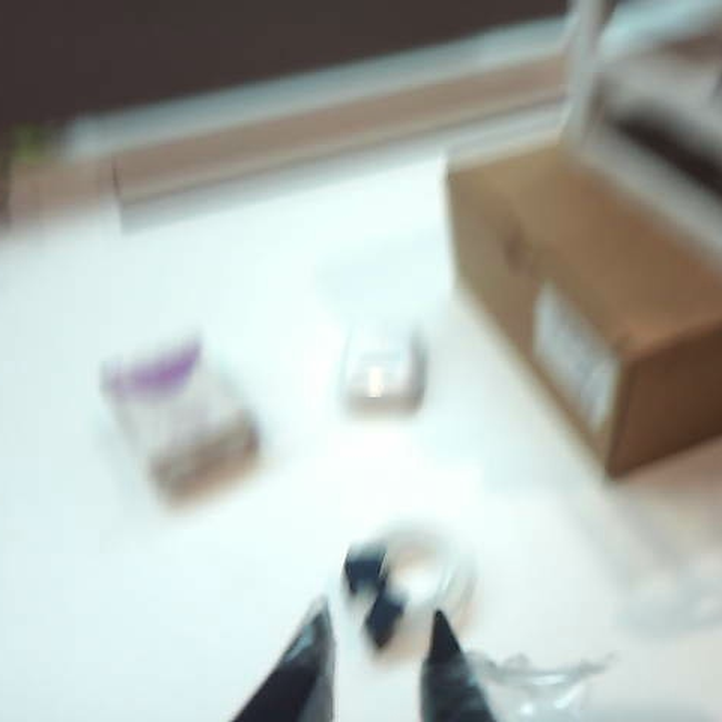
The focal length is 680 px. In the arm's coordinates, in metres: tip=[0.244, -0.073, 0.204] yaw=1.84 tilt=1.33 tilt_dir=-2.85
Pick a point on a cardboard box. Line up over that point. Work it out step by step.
Cardboard box: at (662, 357)
Going straight down, the gripper lands: below the image
Error right in the image ~ 0.083 m
Error up in the image ~ 0.160 m
Image right, in the arm's axes = (cos(yaw), sin(yaw)) = (cos(1.84), sin(1.84)) = (-0.266, 0.964)
Image up, in the arm's axes = (-sin(yaw), cos(yaw)) = (-0.964, -0.266)
Move = error right * image right + error up * image up = 0.083 * (-0.266, 0.964) + 0.160 * (-0.964, -0.266) = (-0.176, 0.037) m
Target = tip + move = (0.244, -0.073) + (-0.176, 0.037) = (0.068, -0.036) m
Distance to move = sqrt((-0.176)**2 + 0.037**2) = 0.180 m
Lined up to begin with (within 0.02 m)? 0.180 >= 0.02, so no
